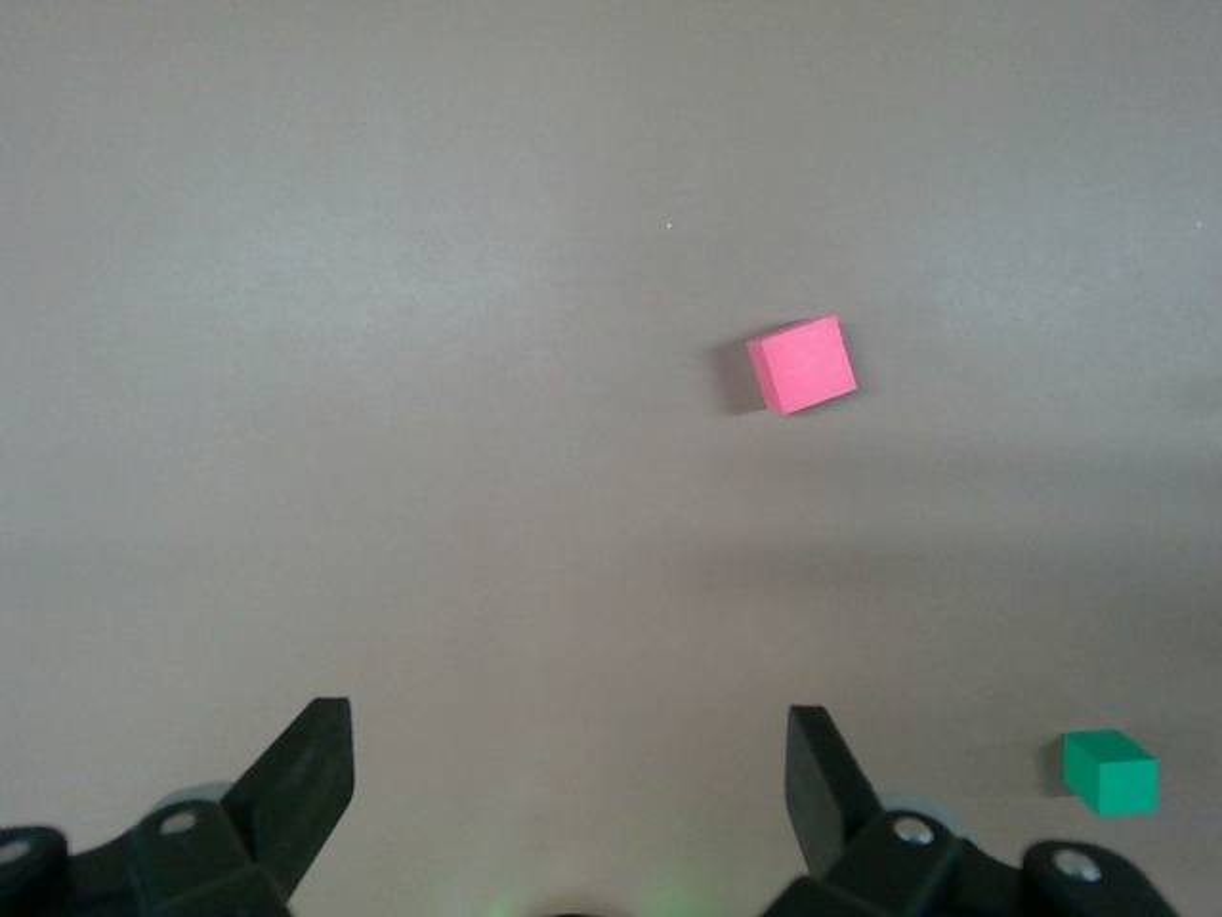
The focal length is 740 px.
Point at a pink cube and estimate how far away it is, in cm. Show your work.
Position in the image: (804, 367)
Endpoints: (758, 380), (845, 351)
Size in pixels = √((845 − 758)² + (380 − 351)²) = 92 px
Real size ≈ 6.9 cm
Distance = focal length × real size / size in pixels = 740 × 6.9 / 92 = 55.5 cm
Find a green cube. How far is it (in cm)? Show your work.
Position in the image: (1110, 768)
Endpoints: (1110, 730), (1110, 814)
Size in pixels = 814 − 730 = 84 px
Real size ≈ 7.1 cm
Distance = focal length × real size / size in pixels = 740 × 7.1 / 84 = 62.5 cm
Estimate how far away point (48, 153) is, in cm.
59.7
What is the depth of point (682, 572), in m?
0.649
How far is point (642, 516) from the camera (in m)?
0.642
